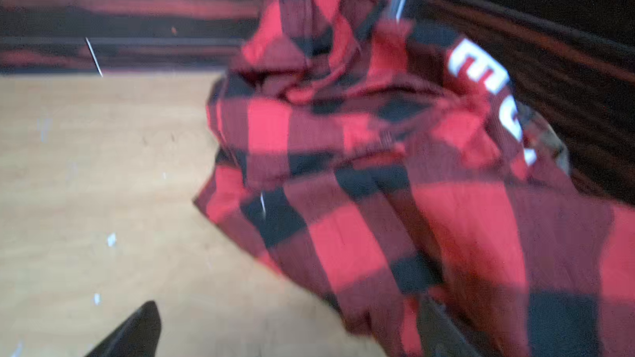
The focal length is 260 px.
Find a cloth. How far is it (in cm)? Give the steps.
Pixel: (381, 185)
Edges: (348, 329), (516, 104)
Span in pixels = sqrt((516 - 348)^2 + (329 - 104)^2) = 281 px
Physical span ≈ 17.6 cm
Depth = focal length * physical span / span in pixels = 260 * 17.6 / 281 = 16.3 cm
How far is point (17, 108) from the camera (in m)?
0.345
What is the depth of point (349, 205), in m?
0.167
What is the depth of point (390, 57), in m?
0.232
